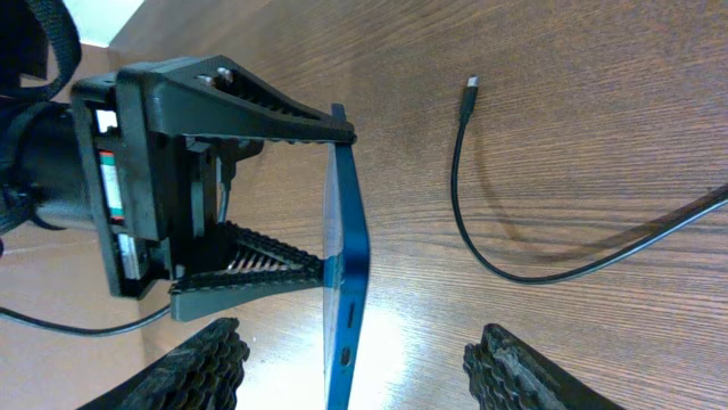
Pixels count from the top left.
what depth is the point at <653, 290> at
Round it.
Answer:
20 centimeters
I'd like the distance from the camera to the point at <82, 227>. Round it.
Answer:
16 centimeters
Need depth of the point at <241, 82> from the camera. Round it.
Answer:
17 centimeters
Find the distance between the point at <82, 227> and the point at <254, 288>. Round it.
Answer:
8 centimeters
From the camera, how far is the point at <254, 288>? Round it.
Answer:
18 centimeters
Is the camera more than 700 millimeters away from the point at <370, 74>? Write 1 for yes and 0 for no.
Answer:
0
